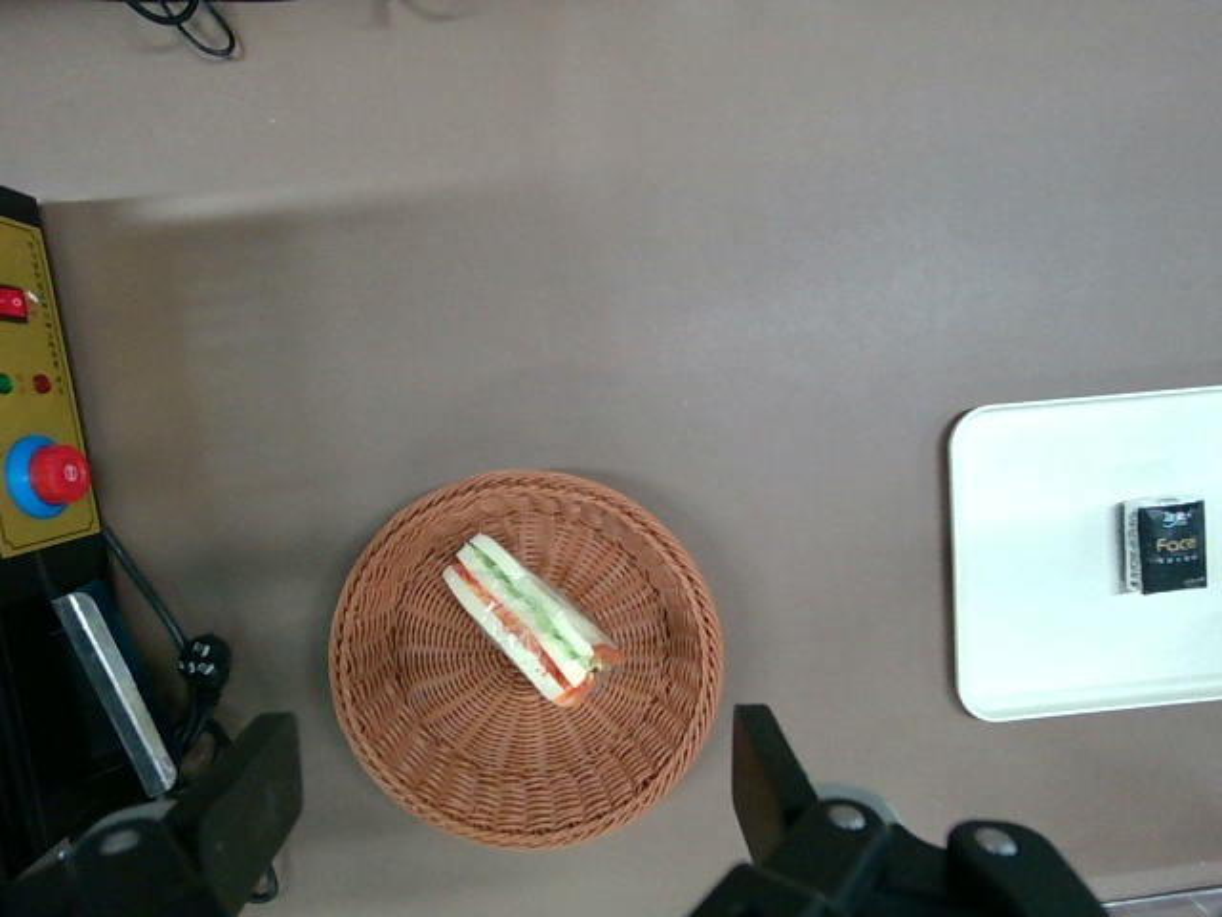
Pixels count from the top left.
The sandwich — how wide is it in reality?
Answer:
The sandwich: about 5.3 centimeters.
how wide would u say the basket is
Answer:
roughly 29.1 centimeters
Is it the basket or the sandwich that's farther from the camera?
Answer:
the basket
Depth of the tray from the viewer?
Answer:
That's 61.0 centimeters.
